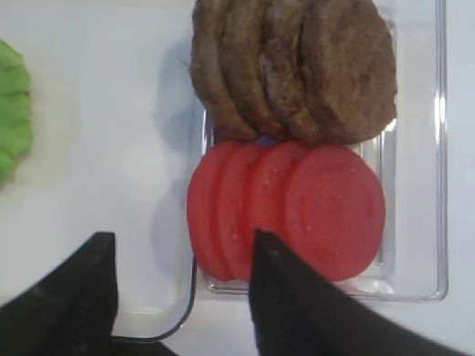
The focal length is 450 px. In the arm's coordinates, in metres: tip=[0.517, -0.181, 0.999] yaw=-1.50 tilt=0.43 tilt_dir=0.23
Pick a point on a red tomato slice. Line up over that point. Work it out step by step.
Red tomato slice: pixel (333, 203)
Where the gripper would land: (196, 232)
Offset right in the picture: about 0.081 m
Offset up in the picture: about 0.015 m
Picture right, in the arm's axes = (cos(yaw), sin(yaw)) = (cos(-1.50), sin(-1.50)) = (0.071, -0.997)
Picture up, in the arm's axes = (-sin(yaw), cos(yaw)) = (0.997, 0.071)
Move = offset right * picture right + offset up * picture up = 0.081 * (0.071, -0.997) + 0.015 * (0.997, 0.071) = (0.021, -0.080) m
Goal = tip + move = (0.517, -0.181) + (0.021, -0.080) = (0.538, -0.261) m
Length of the move = sqrt(0.021^2 + (-0.080)^2) = 0.083 m
Already lined up (within 0.02 m)? 0.083 >= 0.02, so no
